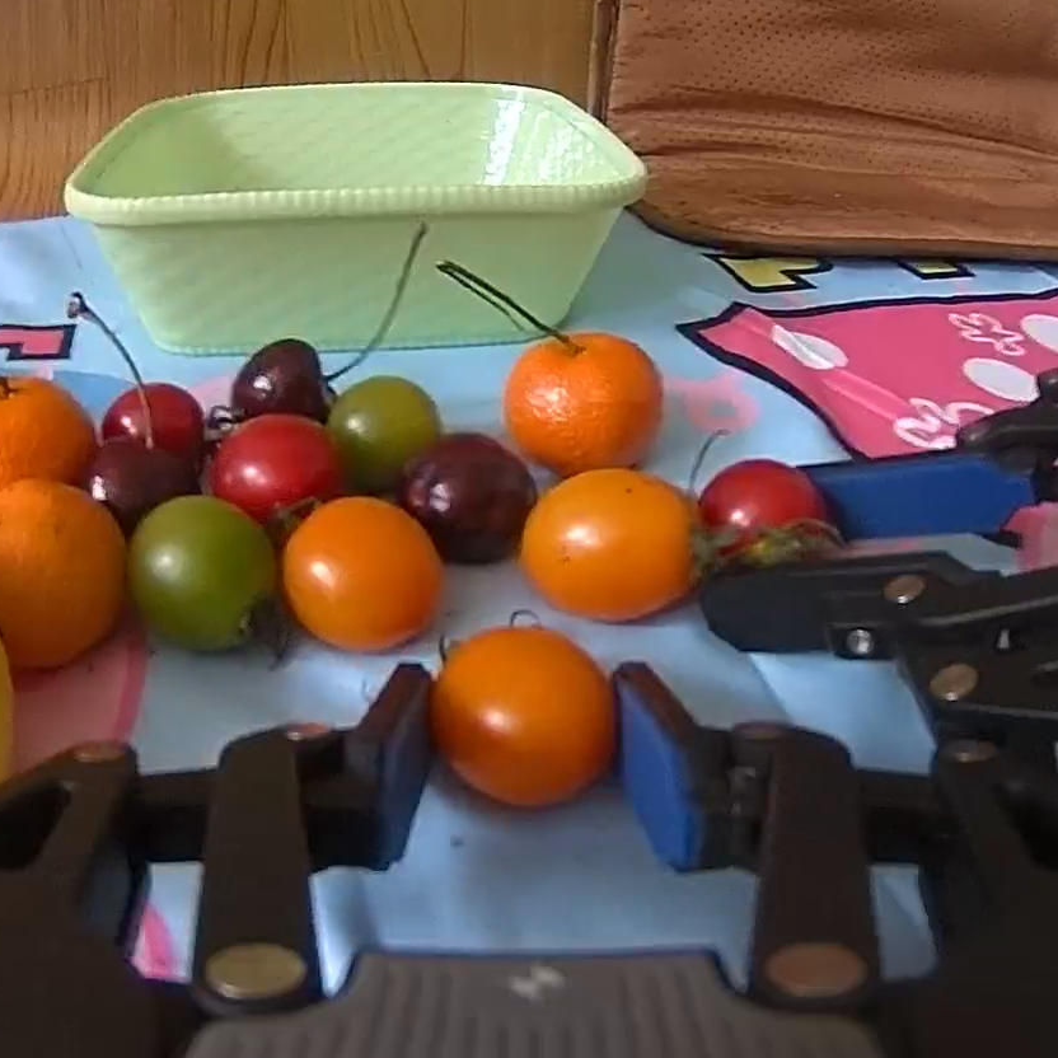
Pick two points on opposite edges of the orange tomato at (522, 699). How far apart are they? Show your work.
Physical size ≈ 2.9 cm
Edge pixels: (519, 626), (528, 809)
Apparent size = √((528 − 519)² + (809 − 626)²) = 183 px
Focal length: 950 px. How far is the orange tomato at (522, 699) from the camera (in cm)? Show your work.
Depth = focal length × physical size ÷ apparent size = 950 × 2.9 ÷ 183 = 15.1 cm
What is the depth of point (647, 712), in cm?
12.7
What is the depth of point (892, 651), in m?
0.148
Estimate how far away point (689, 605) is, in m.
0.197
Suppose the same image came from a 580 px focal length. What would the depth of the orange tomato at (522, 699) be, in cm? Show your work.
Depth = focal length × physical size ÷ apparent size = 580 × 2.9 ÷ 183 = 9.2 cm
